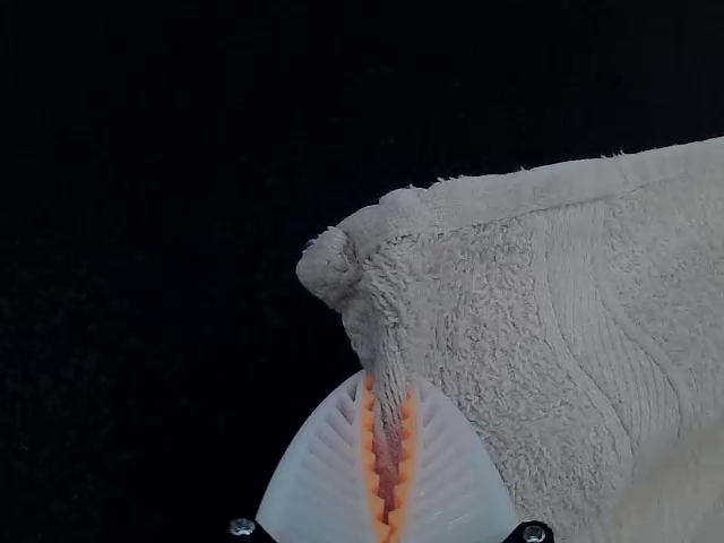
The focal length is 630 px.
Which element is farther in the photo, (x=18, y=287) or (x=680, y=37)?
(x=680, y=37)

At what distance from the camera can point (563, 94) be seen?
10.69 inches

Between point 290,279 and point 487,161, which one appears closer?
point 290,279

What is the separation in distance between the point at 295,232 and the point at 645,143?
178 millimetres

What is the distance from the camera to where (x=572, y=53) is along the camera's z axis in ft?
0.95

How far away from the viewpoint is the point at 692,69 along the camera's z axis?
32.6 centimetres

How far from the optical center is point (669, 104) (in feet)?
0.97

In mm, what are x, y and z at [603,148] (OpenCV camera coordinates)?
(94, -61, 263)

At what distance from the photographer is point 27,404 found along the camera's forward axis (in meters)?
0.15

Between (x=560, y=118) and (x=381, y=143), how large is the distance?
0.09 meters

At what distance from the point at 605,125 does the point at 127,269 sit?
0.22 metres

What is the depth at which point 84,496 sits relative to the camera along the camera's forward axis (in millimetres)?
149

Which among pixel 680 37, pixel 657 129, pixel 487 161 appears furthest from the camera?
pixel 680 37

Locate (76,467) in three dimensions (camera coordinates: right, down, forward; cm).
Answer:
(-9.3, 5.4, 15.2)

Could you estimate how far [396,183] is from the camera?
0.22 m

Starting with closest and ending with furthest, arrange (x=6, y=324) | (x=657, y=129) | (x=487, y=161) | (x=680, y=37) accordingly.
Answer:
(x=6, y=324), (x=487, y=161), (x=657, y=129), (x=680, y=37)

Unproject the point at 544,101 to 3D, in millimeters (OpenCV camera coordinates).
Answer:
(68, -82, 265)

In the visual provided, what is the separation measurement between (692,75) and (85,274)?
1.122ft

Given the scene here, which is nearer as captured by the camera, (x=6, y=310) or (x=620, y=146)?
(x=6, y=310)

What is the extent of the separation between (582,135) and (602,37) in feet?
0.29

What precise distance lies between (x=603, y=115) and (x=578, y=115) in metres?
0.02

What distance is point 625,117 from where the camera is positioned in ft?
0.91

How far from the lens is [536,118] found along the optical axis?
25.9 cm
